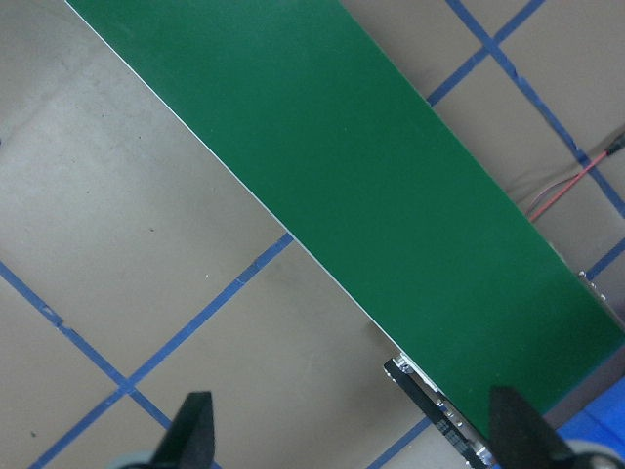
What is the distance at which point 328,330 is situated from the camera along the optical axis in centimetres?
45.1

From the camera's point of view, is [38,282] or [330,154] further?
[38,282]

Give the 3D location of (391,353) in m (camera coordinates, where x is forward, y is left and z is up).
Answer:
(0.457, -0.077, -0.119)

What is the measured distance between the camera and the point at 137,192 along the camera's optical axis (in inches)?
16.76

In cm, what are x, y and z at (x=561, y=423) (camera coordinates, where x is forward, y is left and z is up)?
(47.4, -25.9, -19.8)

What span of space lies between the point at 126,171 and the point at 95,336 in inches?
6.46

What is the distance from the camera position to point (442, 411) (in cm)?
40.3

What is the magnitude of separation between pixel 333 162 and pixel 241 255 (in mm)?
141

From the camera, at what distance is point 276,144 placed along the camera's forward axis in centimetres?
35.2

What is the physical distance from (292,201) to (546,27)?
0.293 meters

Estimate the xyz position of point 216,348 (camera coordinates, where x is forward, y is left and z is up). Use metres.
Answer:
(0.449, 0.097, -0.112)

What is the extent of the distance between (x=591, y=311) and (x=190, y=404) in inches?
14.45

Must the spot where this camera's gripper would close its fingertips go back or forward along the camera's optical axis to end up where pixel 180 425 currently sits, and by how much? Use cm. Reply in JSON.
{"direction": "back", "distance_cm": 3.7}

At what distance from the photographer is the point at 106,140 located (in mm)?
418

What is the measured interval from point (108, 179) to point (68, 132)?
55mm

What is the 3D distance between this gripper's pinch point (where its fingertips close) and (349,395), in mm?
320

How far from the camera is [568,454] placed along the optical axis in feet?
0.359

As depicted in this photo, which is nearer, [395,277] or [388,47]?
[395,277]

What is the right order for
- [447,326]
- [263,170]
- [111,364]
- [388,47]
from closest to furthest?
[263,170] < [447,326] < [388,47] < [111,364]

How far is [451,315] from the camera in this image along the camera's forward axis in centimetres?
37.8

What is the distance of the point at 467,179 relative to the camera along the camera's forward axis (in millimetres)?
361

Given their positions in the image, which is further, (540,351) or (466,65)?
(466,65)

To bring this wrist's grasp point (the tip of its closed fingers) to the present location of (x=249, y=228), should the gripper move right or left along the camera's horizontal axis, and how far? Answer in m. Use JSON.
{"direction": "left", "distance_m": 0.074}

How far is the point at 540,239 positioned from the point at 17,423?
522 mm

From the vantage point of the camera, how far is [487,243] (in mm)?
370

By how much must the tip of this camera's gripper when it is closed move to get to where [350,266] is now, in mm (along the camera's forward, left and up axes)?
(207, -17, 32)

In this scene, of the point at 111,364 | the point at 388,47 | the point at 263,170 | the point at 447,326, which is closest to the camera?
the point at 263,170
